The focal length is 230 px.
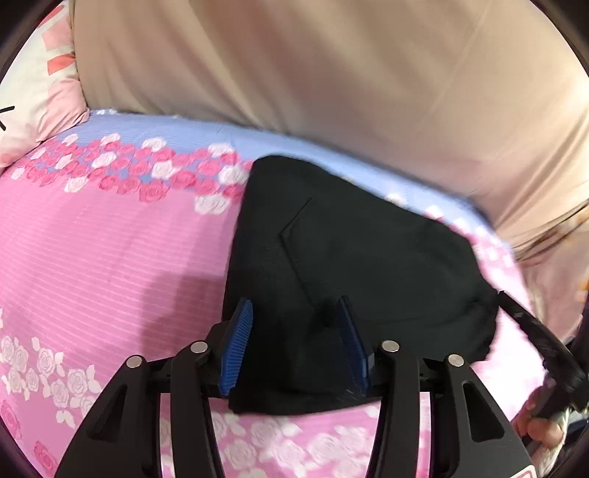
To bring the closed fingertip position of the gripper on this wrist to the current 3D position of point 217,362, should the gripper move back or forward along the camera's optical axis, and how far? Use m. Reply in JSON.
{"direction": "back", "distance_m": 0.059}

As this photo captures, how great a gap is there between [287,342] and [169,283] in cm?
10.9

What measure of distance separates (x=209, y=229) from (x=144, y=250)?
2.75 inches

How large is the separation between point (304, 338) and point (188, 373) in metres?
0.085

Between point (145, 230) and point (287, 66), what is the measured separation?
274mm

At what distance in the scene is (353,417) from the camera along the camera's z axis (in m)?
0.137

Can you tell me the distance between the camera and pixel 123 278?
0.500ft

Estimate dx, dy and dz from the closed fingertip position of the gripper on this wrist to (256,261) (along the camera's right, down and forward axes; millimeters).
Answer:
(-26, -25, 27)

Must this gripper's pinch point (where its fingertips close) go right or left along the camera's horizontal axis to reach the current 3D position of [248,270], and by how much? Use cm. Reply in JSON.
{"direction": "left", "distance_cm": 3.1}

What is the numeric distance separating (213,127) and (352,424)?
452 millimetres

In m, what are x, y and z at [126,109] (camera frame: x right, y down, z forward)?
(-0.353, -0.292, 0.313)

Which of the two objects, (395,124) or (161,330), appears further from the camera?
(395,124)

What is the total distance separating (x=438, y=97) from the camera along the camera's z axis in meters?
0.219

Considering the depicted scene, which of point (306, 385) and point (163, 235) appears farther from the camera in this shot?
point (163, 235)

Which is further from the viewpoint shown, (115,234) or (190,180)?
(190,180)

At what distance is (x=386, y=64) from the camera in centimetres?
19.9

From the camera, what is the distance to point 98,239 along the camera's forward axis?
0.162 m

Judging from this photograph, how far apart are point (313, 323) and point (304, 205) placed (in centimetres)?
10.4

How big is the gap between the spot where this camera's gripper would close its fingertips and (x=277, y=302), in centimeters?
1.6

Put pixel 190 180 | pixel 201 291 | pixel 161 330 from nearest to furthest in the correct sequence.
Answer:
pixel 161 330
pixel 201 291
pixel 190 180

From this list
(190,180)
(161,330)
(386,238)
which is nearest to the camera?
(161,330)

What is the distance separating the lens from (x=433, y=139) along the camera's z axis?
0.955 ft

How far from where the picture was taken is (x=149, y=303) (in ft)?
0.490

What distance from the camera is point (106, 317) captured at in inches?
5.00

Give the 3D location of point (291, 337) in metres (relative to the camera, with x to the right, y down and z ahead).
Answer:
(-0.001, 0.056, 0.132)

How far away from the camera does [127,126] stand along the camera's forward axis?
0.961 feet

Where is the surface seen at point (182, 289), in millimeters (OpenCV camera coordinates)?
(-91, 35, 168)
